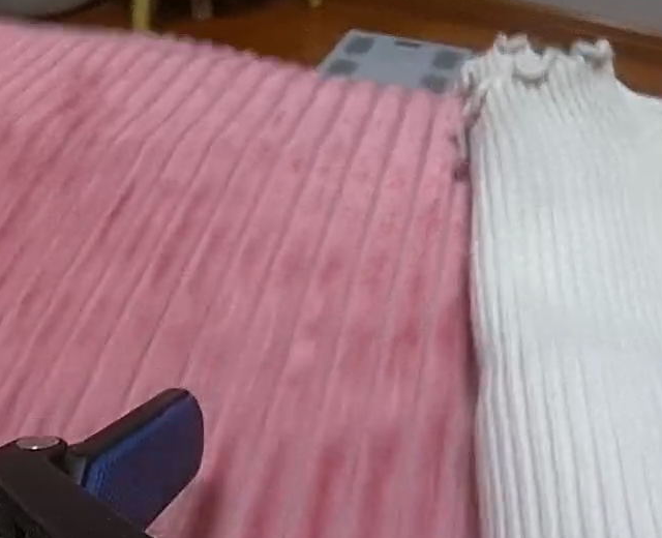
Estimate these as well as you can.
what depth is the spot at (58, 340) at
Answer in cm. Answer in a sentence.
The distance between the lens and the spot at (58, 340) is 21.4 centimeters.
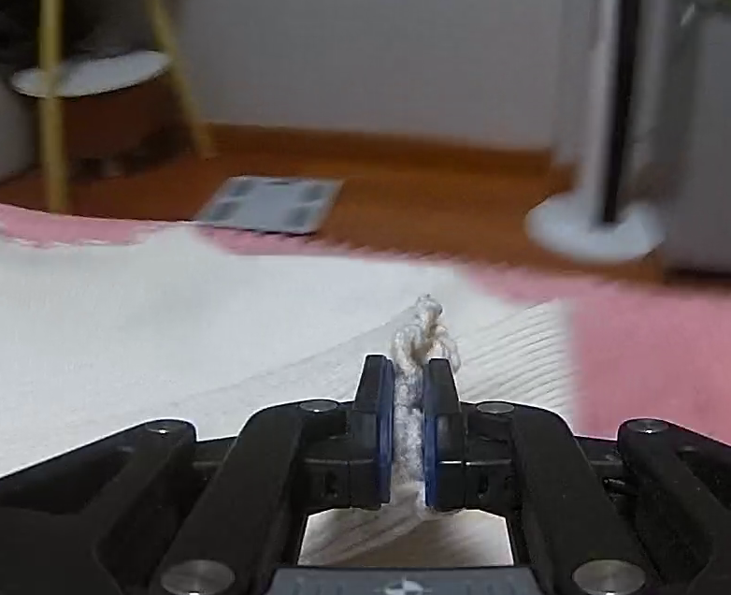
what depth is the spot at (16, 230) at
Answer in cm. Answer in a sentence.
The distance between the lens and the spot at (16, 230) is 37.7 centimeters.
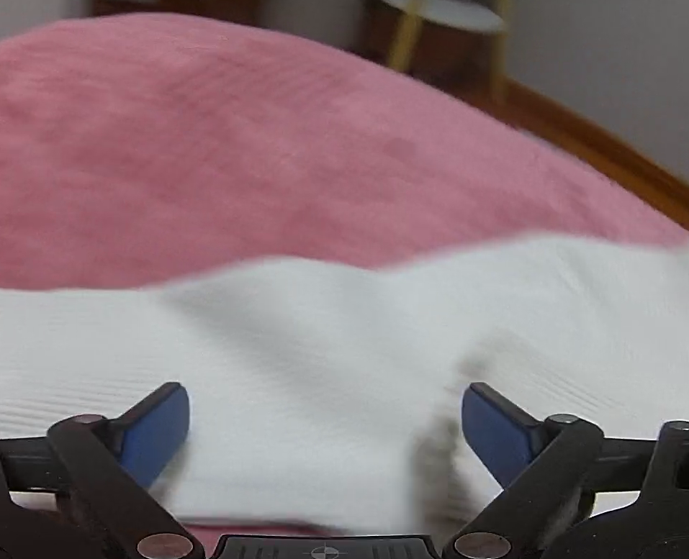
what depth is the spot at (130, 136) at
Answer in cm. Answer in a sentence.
The distance between the lens and the spot at (130, 136) is 29.6 centimeters.
